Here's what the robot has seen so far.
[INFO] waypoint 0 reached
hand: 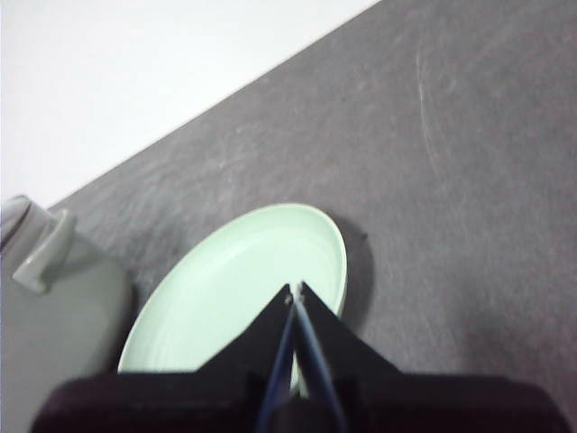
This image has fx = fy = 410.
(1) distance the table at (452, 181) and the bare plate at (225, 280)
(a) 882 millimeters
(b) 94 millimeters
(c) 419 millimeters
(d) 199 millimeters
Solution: d
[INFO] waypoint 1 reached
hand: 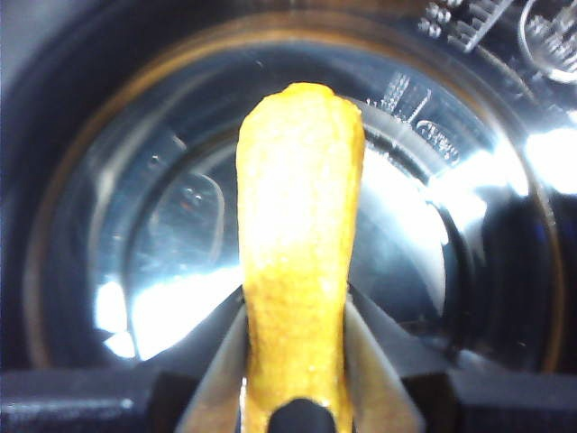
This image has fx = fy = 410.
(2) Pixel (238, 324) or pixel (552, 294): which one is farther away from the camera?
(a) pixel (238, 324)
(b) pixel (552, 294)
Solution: b
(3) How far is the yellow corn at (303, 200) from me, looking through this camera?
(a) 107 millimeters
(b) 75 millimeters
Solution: a
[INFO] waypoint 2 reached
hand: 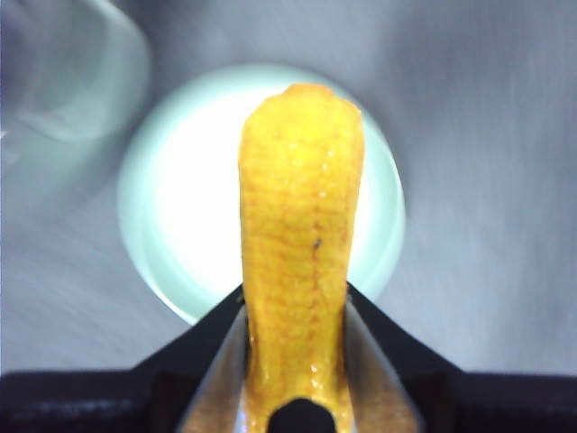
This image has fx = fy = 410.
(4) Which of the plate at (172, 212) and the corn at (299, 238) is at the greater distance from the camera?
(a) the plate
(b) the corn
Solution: a
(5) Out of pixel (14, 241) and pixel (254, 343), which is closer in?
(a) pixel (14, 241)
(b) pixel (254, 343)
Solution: b
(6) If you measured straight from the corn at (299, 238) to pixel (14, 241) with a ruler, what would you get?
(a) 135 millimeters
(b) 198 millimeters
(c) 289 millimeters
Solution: c
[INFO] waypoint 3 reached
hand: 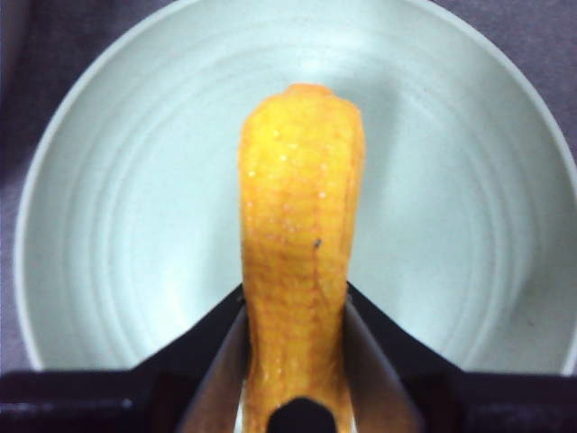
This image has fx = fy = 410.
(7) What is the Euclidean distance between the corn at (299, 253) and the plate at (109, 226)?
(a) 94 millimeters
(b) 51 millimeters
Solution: a
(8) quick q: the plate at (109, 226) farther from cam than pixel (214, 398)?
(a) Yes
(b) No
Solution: a
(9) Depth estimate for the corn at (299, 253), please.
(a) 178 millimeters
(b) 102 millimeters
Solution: b
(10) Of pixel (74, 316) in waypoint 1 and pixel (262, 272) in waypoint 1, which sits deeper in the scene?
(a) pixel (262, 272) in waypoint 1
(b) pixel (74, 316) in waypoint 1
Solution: b
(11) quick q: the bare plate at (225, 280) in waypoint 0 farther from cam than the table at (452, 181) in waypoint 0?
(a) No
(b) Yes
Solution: b
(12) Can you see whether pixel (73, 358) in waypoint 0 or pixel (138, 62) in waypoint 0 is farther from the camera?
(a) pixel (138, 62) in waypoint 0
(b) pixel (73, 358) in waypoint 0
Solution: a
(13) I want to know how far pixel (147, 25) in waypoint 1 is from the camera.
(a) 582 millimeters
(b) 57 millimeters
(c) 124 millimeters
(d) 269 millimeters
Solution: c
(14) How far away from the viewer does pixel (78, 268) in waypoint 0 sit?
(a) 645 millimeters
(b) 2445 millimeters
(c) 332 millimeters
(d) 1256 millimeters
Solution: c
